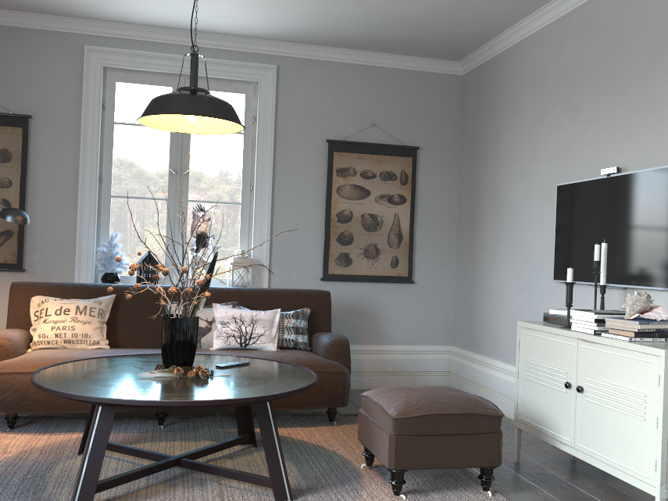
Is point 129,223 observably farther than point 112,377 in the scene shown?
Yes

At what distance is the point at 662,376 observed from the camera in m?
2.65

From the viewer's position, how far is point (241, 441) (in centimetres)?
368

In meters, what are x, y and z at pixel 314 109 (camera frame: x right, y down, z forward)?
(-0.16, -1.14, 5.58)

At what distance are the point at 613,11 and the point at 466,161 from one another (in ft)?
6.59

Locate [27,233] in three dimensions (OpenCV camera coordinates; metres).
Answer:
(-2.24, -0.13, 5.08)

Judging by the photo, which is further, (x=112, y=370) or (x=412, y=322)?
(x=412, y=322)

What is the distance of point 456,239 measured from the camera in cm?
587

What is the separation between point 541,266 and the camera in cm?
452

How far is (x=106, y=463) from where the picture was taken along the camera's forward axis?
3377 mm

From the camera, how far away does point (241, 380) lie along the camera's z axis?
3160mm

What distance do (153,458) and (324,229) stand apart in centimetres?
267

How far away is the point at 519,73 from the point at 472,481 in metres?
2.94

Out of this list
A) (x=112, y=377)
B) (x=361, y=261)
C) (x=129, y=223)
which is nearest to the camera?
(x=112, y=377)

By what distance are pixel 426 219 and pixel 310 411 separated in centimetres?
196

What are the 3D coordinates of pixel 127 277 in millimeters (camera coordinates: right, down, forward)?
(-1568, 202, 5281)

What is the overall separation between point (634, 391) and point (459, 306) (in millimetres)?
2986

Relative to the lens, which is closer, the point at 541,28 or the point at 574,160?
the point at 574,160

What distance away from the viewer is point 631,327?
2942 mm

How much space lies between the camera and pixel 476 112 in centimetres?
558

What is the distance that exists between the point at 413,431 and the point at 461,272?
290cm

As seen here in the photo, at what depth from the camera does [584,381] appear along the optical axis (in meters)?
3.14

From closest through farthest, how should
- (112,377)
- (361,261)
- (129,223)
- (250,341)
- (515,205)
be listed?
1. (112,377)
2. (250,341)
3. (515,205)
4. (129,223)
5. (361,261)
